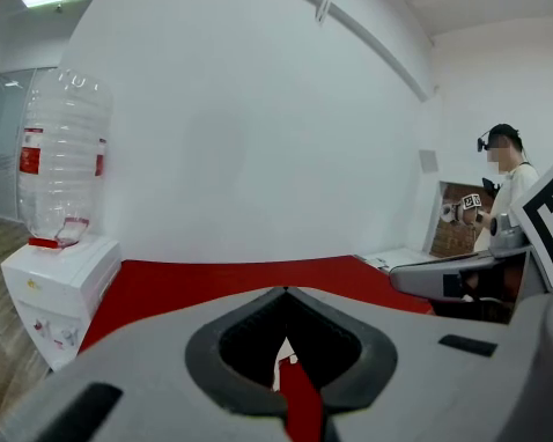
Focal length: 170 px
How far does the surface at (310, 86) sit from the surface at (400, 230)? About 53.2 inches, straight-line.
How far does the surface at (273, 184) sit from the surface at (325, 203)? About 12.2 inches, straight-line.
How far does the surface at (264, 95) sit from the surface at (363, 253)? About 44.4 inches, straight-line.
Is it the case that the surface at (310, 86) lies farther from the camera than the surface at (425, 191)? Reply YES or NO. NO
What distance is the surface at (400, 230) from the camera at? Roughly 52.2 inches.
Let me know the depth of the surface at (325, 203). Estimated at 34.4 inches.
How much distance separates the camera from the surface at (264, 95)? It's roughly 23.7 inches from the lens.
